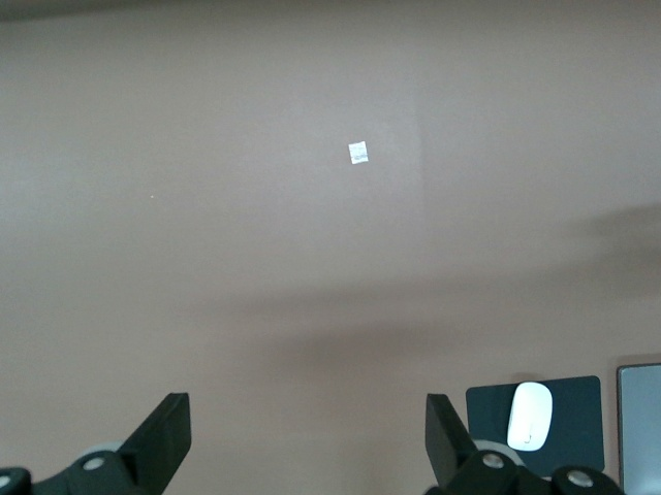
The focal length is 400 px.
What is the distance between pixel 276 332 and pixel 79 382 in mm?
346

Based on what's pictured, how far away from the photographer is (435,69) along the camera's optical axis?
573 millimetres

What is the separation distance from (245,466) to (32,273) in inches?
18.49

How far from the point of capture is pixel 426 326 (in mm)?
623

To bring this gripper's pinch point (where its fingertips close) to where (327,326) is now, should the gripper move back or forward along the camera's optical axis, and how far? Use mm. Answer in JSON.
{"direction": "forward", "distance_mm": 465}

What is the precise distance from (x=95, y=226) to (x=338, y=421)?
497mm

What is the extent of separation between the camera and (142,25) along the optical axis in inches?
22.96

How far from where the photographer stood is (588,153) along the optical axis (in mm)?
579

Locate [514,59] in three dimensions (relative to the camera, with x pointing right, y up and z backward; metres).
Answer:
(0.259, 0.276, -0.567)

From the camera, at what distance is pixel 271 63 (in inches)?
22.92

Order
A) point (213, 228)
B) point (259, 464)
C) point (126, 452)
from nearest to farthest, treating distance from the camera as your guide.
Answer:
1. point (126, 452)
2. point (213, 228)
3. point (259, 464)

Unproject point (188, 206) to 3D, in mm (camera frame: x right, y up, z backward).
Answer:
(-224, 70, -615)

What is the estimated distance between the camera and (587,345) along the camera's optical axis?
617 mm

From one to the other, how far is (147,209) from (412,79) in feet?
1.462

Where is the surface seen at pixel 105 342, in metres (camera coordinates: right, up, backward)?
(-0.372, -0.149, -0.649)

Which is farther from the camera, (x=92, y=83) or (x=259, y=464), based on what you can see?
(x=259, y=464)

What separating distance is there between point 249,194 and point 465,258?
0.342 meters

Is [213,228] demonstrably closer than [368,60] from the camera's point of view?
No

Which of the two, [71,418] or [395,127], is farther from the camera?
[71,418]

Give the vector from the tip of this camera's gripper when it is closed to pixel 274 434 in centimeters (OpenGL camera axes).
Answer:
(-8.8, -23.9, -49.3)

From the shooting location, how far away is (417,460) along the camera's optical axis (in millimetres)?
652

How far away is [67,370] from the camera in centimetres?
65.9

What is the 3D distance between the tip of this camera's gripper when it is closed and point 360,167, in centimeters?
47.4

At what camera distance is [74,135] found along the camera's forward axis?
23.96 inches

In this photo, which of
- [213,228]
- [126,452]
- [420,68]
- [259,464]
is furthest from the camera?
[259,464]

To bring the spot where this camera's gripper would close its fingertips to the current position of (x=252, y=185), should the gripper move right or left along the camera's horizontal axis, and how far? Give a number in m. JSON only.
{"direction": "left", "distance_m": 0.113}

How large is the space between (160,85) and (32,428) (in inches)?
24.06
